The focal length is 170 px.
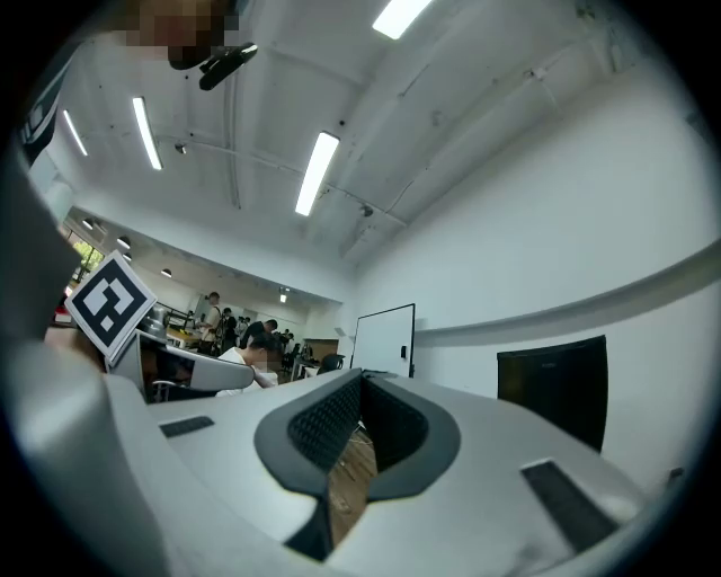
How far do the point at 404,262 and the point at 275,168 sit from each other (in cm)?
236.9

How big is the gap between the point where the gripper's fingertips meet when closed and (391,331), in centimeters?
174.3

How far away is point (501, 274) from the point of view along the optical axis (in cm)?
102.7

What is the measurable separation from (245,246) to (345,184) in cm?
213.6

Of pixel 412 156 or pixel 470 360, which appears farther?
pixel 412 156

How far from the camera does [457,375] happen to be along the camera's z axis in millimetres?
1230

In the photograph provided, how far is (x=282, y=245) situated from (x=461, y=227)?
9.859 feet

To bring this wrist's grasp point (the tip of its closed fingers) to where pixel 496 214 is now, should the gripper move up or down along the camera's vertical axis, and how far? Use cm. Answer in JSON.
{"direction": "up", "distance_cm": 66.9}

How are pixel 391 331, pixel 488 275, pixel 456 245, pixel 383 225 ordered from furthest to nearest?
pixel 383 225 > pixel 391 331 > pixel 456 245 > pixel 488 275

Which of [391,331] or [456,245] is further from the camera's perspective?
[391,331]

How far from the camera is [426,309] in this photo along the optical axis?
5.352 ft

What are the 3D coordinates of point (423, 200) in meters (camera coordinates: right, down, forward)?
(0.803, -1.123, 1.979)

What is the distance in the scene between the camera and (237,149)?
1.72 meters

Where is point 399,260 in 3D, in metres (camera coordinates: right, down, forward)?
(0.546, -0.372, 2.346)

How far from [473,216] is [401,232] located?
122.2 cm

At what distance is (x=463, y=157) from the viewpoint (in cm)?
134.9

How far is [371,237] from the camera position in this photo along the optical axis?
2849 mm

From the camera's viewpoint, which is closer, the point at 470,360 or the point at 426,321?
the point at 470,360

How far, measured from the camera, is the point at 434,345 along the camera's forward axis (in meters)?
1.57

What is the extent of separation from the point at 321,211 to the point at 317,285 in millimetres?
1376

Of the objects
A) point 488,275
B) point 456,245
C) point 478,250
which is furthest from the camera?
point 456,245

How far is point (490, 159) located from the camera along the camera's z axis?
1.25 metres

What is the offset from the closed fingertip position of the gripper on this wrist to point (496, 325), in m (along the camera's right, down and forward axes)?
(1.042, 0.236, 0.977)

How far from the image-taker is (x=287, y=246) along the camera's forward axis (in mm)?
3152

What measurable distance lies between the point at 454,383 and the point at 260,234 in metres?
3.71

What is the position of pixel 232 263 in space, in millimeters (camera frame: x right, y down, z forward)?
(-2260, -427, 2585)

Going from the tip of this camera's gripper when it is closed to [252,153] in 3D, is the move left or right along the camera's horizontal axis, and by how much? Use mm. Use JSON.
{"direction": "left", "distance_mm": 1571}
